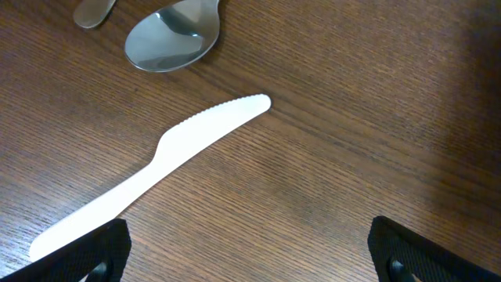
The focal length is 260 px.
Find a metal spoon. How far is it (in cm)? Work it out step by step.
Pixel: (173, 37)
Endpoints: (126, 53), (219, 21)
Size in the image = √((219 − 126)² + (53 − 21)²) = 98 px
Physical size ≈ 5.9 cm
Depth = focal length × physical size / size in the image = 260 × 5.9 / 98 = 15.7 cm
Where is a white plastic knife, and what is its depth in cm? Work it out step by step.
Pixel: (199, 131)
Endpoints: (30, 252), (252, 95)
Size in the image = √((252 − 30)² + (252 − 95)²) = 272 px
Physical size ≈ 17.1 cm
Depth = focal length × physical size / size in the image = 260 × 17.1 / 272 = 16.3 cm
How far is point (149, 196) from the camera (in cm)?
16.1
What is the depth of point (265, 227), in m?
0.16
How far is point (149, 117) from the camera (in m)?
0.16
